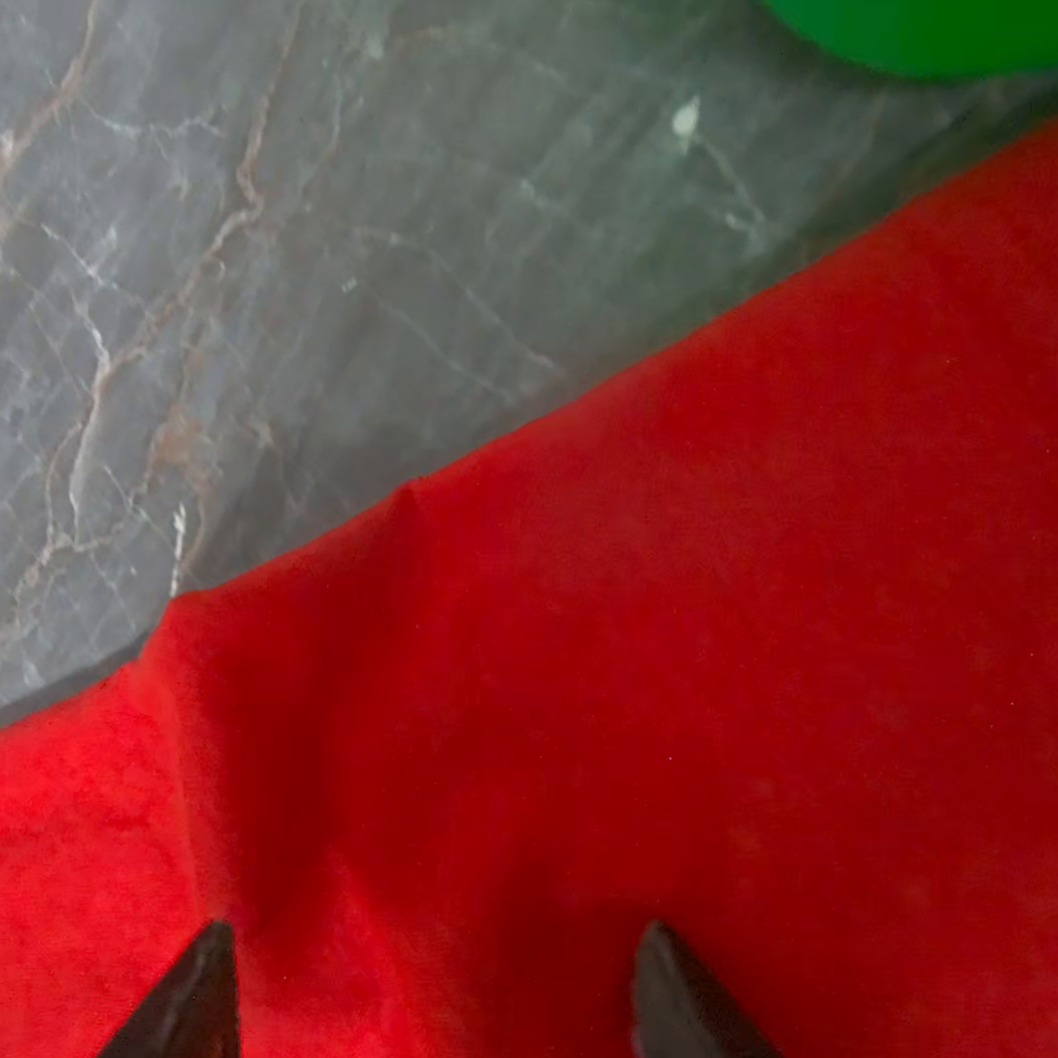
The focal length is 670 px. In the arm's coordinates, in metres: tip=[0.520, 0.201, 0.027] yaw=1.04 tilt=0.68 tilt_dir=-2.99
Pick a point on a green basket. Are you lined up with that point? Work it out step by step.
Green basket: pixel (906, 19)
Spot straight below the gripper: (470, 918)
Gap right in the image ≈ 0.060 m
Gap up in the image ≈ 0.113 m
Image right, in the arm's axes = (cos(yaw), sin(yaw)) = (cos(1.04), sin(1.04)) = (0.506, 0.862)
Image up, in the arm's axes = (-sin(yaw), cos(yaw)) = (-0.862, 0.506)
Move = gap right × image right + gap up × image up = 0.060 × (0.506, 0.862) + 0.113 × (-0.862, 0.506) = (-0.067, 0.109) m
Target = tip + move = (0.520, 0.201) + (-0.067, 0.109) = (0.453, 0.310) m
Distance to move = √((-0.067)² + 0.109²) = 0.128 m
Lined up (within 0.02 m)? 0.128 ≥ 0.02, so no
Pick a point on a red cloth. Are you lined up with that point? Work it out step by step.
Red cloth: pixel (913, 654)
Spot straight below the gripper: (470, 918)
Gap right in the image ≈ 0.059 m
Gap up in the image ≈ 0.039 m
Image right, in the arm's axes = (cos(yaw), sin(yaw)) = (cos(1.04), sin(1.04)) = (0.506, 0.862)
Image up, in the arm's axes = (-sin(yaw), cos(yaw)) = (-0.862, 0.506)
Move = gap right × image right + gap up × image up = 0.059 × (0.506, 0.862) + 0.039 × (-0.862, 0.506) = (-0.004, 0.071) m
Target = tip + move = (0.520, 0.201) + (-0.004, 0.071) = (0.516, 0.272) m
Distance to move = √((-0.004)² + 0.071²) = 0.071 m
Lined up (within 0.02 m)? 0.071 ≥ 0.02, so no
